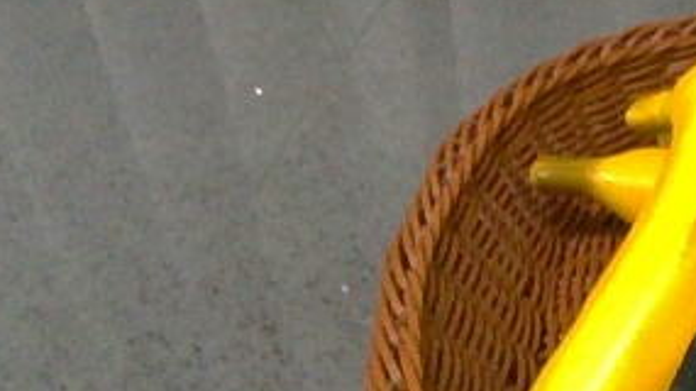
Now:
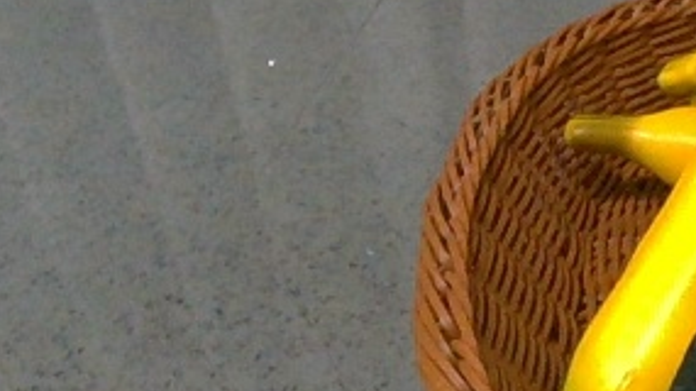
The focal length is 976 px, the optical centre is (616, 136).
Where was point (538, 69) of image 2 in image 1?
[505, 111]
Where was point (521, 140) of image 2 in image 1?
[486, 183]
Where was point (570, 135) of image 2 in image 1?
[534, 177]
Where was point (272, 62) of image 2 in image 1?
[259, 90]
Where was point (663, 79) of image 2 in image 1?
[629, 117]
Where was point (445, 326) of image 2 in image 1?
[395, 382]
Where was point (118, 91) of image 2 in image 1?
[109, 120]
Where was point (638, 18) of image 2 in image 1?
[607, 57]
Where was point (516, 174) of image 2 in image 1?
[480, 218]
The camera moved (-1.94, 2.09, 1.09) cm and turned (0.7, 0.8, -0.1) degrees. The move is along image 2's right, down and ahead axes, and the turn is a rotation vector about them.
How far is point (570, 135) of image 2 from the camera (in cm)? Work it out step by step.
In image 1: (534, 177)
Lens distortion: small
Corrected for the turn = (534, 177) rotated by (-0.7, -0.8, 0.1) degrees = (520, 189)
Shift in y = 189 - 135 = 54 px
Pixels from centre = 189 - 136 = 53 px
Depth = (focal length * move down - pixels from centre * move ahead) / shift = (976 * 2.09 - 53 * 1.09) / 54 = (2039.84 - 57.77) / 54 = 1982.07 / 54 = 36.7 cm
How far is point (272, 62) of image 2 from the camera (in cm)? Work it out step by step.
In image 1: (259, 90)
Lens distortion: small
Corrected for the turn = (259, 90) rotated by (-0.7, -0.8, 0.1) degrees = (244, 101)
Shift in y = 101 - 62 = 39 px
Pixels from centre = 101 - 136 = -35 px
Depth = (focal length * move down - pixels from centre * move ahead) / shift = (976 * 2.09 - (-35) * 1.09) / 39 = (2039.84 - (-38.15)) / 39 = 2077.99 / 39 = 53.3 cm
